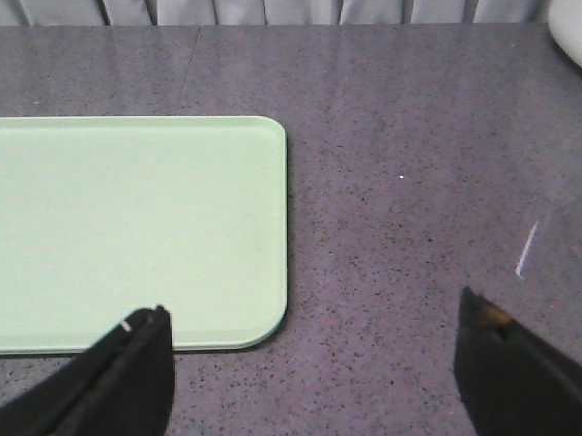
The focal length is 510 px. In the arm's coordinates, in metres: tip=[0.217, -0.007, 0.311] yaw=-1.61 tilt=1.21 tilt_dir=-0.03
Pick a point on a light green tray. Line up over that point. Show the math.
Light green tray: pixel (108, 215)
Where the gripper would land: below the picture
Gap right in the picture: about -0.173 m
Gap up in the picture: about 0.247 m
Picture right, in the arm's axes = (cos(yaw), sin(yaw)) = (cos(-1.61), sin(-1.61)) = (-0.039, -0.999)
Picture up, in the arm's axes = (-sin(yaw), cos(yaw)) = (0.999, -0.039)
Move = gap right * picture right + gap up * picture up = -0.173 * (-0.039, -0.999) + 0.247 * (0.999, -0.039) = (0.254, 0.163) m
Target = tip + move = (0.217, -0.007) + (0.254, 0.163) = (0.471, 0.156) m
Length of the move = sqrt(0.254^2 + 0.163^2) = 0.302 m
Lined up to begin with (within 0.02 m)? 0.302 >= 0.02, so no
